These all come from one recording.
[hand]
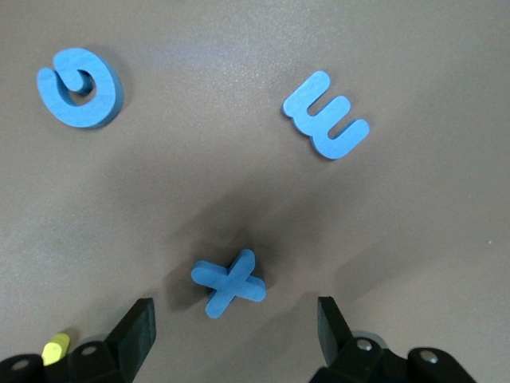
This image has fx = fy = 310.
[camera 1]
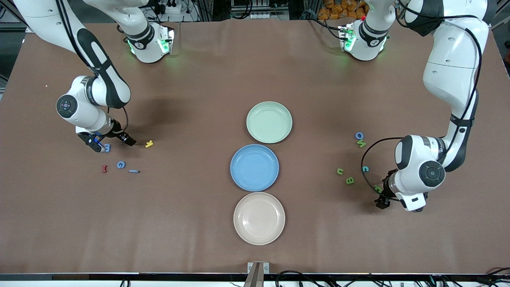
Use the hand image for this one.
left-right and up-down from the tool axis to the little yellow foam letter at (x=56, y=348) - Left 9 cm, down 2 cm.
